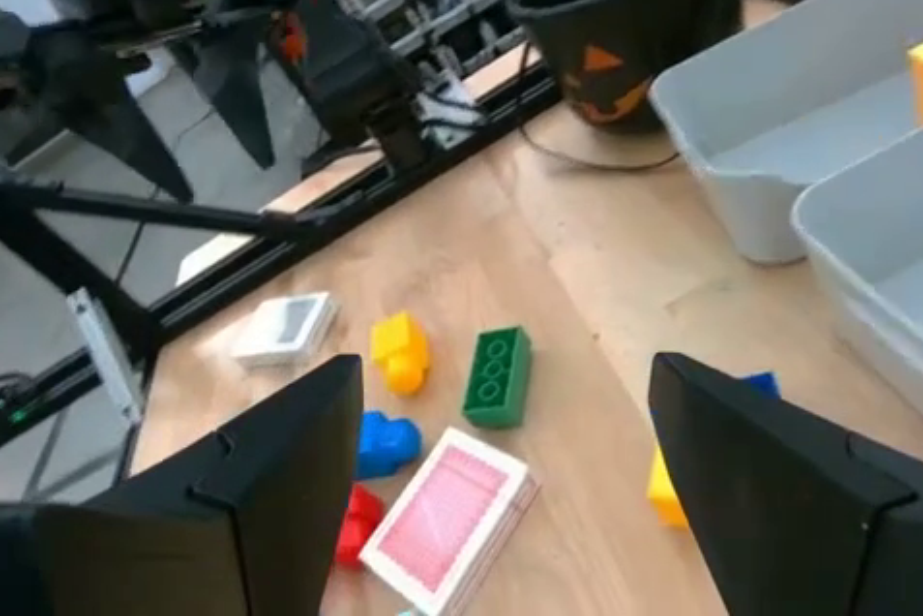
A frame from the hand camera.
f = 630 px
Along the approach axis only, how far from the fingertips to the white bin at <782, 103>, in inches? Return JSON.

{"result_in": 13.9}

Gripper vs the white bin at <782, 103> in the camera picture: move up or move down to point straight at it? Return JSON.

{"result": "up"}

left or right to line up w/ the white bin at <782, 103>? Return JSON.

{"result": "right"}

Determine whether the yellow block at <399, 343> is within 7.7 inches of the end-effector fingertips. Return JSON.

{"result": false}

